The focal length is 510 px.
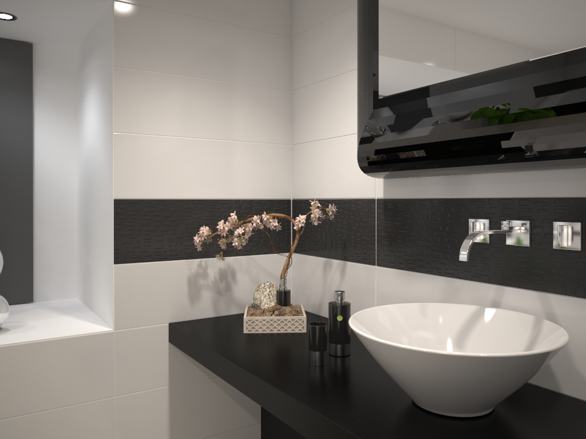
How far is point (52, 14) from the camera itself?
2302 millimetres

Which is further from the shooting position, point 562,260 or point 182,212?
point 182,212

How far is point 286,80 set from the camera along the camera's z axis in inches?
103

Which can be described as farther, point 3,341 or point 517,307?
point 3,341

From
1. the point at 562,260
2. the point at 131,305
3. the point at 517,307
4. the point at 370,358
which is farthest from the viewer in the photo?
the point at 131,305

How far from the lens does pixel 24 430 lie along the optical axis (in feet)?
6.45

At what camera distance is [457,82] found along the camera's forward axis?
143cm

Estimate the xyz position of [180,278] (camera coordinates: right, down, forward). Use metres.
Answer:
(-0.51, 0.35, 2.31)

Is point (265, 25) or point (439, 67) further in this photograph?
point (265, 25)

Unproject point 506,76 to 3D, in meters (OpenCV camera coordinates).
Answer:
(0.55, -0.32, 1.30)

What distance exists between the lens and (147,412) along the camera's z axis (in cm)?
223

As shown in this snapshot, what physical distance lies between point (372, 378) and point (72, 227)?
200cm

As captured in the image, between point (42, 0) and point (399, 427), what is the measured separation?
2.13m

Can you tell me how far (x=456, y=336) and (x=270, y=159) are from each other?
1.33 m

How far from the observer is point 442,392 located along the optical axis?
1210 mm

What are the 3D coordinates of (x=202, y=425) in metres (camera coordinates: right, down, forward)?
(-0.42, 1.04, 2.36)

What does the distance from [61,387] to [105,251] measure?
1.91 ft

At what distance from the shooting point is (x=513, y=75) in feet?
4.21

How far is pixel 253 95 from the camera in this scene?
2.50 meters

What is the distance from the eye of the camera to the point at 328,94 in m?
2.37

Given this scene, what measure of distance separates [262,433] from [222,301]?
0.71 meters

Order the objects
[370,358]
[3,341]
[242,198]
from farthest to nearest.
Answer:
[242,198] > [3,341] > [370,358]

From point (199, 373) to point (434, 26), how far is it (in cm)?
179
